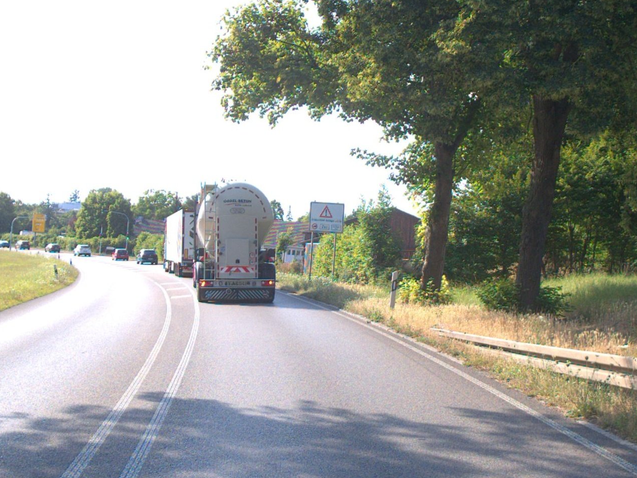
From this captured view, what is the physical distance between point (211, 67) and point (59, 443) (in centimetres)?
1262

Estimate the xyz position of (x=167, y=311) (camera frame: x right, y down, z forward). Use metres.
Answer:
(-4.12, 1.88, 21.91)

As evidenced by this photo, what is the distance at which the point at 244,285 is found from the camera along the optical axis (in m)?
25.8

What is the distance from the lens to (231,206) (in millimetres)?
25951

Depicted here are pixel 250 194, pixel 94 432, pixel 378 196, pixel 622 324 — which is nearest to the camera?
pixel 94 432

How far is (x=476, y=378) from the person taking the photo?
34.4 ft

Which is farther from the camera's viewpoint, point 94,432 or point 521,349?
point 521,349

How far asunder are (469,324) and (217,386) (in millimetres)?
6829

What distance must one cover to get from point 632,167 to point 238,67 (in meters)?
9.89

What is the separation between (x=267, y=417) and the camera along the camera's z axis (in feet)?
25.1

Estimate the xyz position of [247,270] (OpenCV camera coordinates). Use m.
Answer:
(-2.25, 0.94, 25.66)

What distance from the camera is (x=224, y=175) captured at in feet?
85.6

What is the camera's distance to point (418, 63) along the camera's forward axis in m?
14.9

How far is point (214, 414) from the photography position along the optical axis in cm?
790

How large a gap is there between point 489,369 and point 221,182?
52.6 ft

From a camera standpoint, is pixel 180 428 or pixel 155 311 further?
pixel 155 311

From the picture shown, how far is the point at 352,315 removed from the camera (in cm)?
2080

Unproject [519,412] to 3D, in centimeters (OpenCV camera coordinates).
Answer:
(201, 166, 816)

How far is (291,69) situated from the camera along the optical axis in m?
18.9

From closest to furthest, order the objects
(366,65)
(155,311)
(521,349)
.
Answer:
(521,349) → (366,65) → (155,311)

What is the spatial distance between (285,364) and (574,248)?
2366 centimetres

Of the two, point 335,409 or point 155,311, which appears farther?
point 155,311

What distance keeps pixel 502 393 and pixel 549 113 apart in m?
9.21
